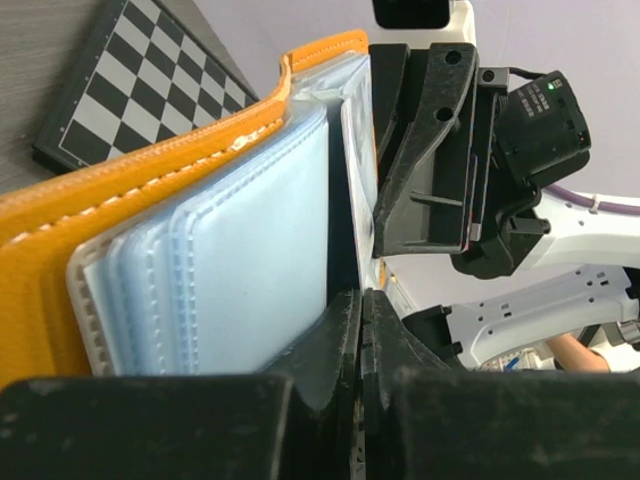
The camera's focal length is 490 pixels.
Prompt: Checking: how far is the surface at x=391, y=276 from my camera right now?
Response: 89.0 centimetres

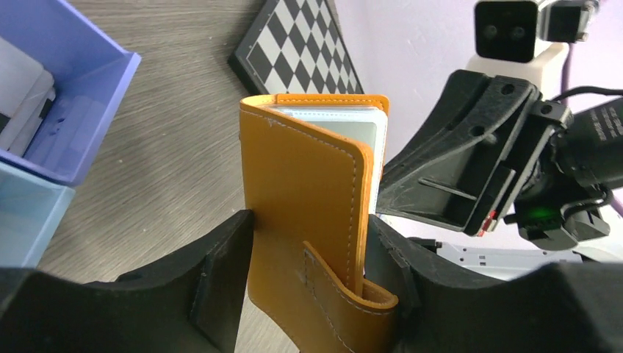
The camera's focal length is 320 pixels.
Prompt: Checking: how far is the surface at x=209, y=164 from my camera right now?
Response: 29.8 centimetres

